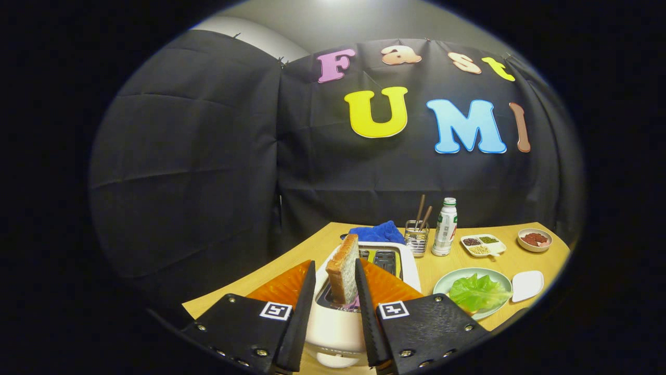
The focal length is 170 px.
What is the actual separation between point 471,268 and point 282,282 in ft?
1.554

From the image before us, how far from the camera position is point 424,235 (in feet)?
1.605

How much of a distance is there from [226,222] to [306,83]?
103.1cm

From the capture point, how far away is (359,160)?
79.9 centimetres

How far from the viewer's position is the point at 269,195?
96.3 centimetres

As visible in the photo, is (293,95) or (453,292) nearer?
(453,292)

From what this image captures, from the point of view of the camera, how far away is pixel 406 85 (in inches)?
24.80

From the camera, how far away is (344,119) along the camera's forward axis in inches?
31.23

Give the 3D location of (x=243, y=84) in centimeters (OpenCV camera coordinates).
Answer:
(-53.2, -71.0, 65.0)

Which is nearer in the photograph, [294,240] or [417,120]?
[417,120]

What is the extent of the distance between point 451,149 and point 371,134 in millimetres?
381

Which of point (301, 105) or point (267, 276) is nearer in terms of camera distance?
point (267, 276)

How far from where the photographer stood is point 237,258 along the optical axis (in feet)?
2.431

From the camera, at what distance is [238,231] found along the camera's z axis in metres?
0.763

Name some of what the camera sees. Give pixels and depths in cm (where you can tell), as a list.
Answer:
- green plate (442, 284): 29.2 cm
- toaster (337, 329)

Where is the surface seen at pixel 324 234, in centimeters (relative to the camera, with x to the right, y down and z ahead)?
(-5.9, 19.8, 72.0)

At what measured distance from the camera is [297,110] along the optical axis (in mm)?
882

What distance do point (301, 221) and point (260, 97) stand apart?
2.985 ft
